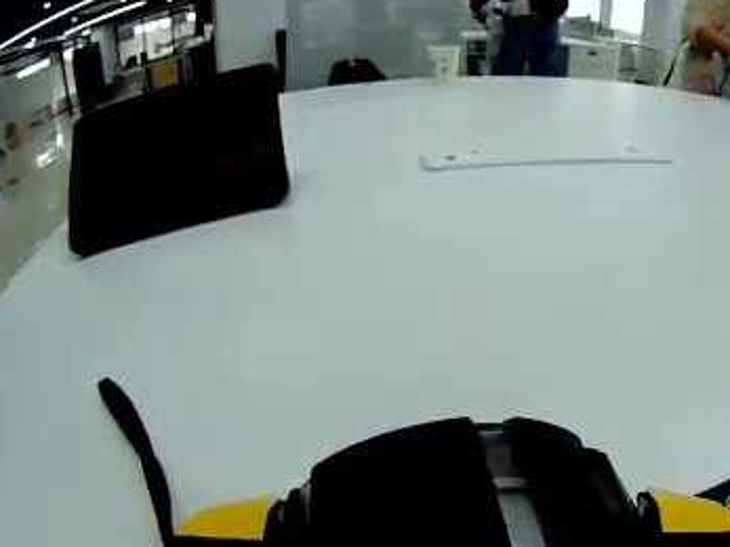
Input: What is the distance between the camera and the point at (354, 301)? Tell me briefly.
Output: 0.270 m from the camera.
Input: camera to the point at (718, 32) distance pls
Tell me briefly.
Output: About 0.958 m.
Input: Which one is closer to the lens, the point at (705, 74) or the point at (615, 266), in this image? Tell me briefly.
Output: The point at (615, 266), I think.
